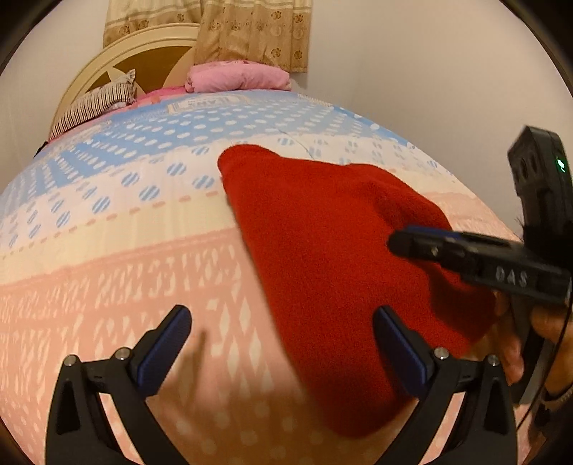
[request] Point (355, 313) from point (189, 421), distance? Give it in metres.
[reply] Approximately 0.124 m.
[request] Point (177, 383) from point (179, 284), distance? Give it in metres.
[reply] Approximately 0.082 m.
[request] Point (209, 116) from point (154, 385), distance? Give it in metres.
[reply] Approximately 0.615 m.
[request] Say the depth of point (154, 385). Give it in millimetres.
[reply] 63 mm or so.
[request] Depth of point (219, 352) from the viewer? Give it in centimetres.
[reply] 13.3 cm from the camera.
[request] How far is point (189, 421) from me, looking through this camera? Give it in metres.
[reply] Depth: 0.095 m.
